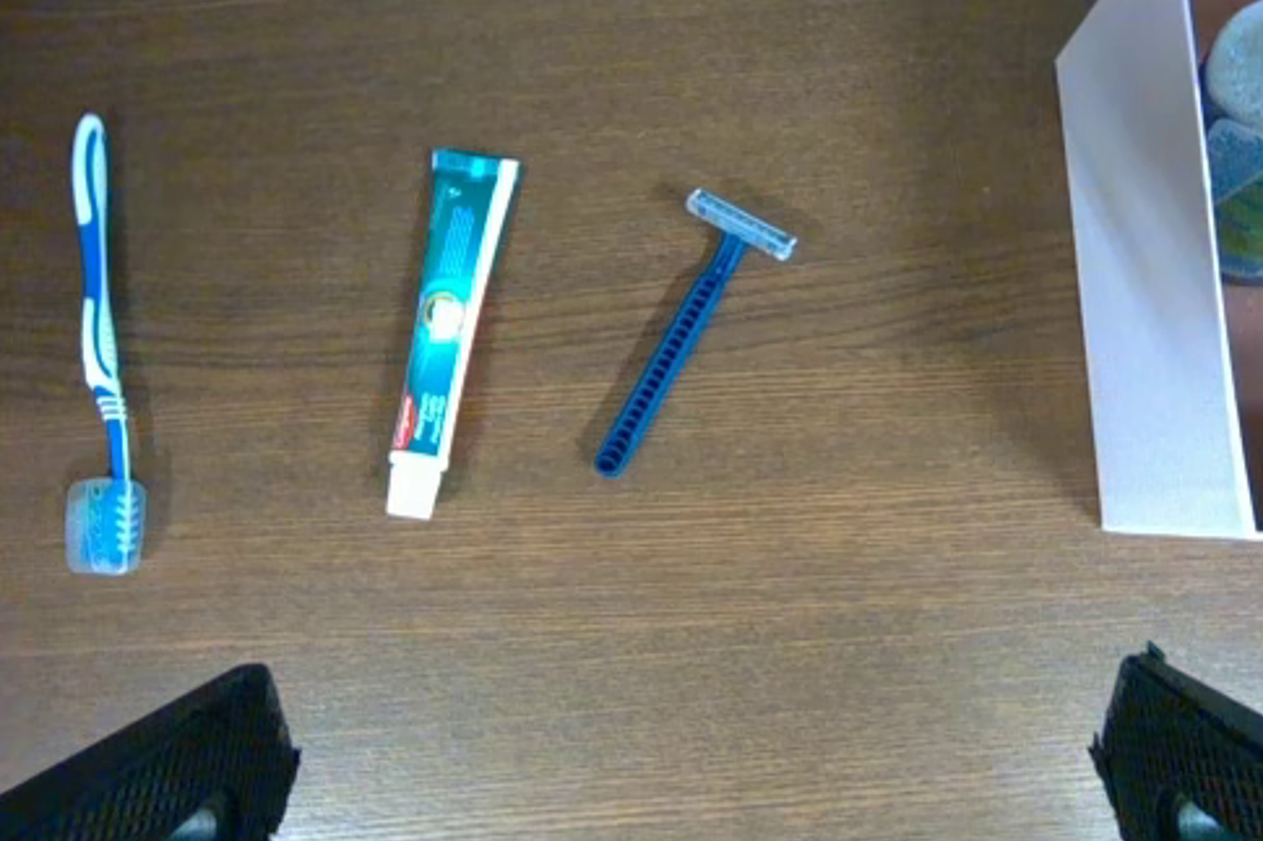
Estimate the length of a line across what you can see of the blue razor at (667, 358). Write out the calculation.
Real size ≈ 11.3 cm
Endpoints: (606, 474), (746, 212)
Size in the image = √((746 - 606)² + (474 - 212)²) = 297 px
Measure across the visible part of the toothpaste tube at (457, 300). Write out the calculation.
Real size ≈ 14.5 cm
Endpoints: (427, 517), (478, 154)
Size in the image = √((478 - 427)² + (517 - 154)²) = 367 px
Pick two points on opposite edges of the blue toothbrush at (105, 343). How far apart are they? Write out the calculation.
Real size ≈ 18.2 cm
Endpoints: (105, 139), (105, 574)
Size in the image = 574 - 139 = 435 px
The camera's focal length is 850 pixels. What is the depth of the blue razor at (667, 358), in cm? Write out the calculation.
Distance = focal length × real size / size in the image = 850 × 11.3 / 297 = 32.3 cm
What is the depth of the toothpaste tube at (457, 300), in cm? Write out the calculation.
Distance = focal length × real size / size in the image = 850 × 14.5 / 367 = 33.6 cm
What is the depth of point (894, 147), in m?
0.339
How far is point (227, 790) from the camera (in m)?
0.083
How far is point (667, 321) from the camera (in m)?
0.333
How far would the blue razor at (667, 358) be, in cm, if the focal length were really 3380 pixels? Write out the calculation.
Distance = focal length × real size / size in the image = 3380 × 11.3 / 297 = 128.6 cm
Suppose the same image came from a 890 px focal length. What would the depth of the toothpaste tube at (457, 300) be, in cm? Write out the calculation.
Distance = focal length × real size / size in the image = 890 × 14.5 / 367 = 35.2 cm
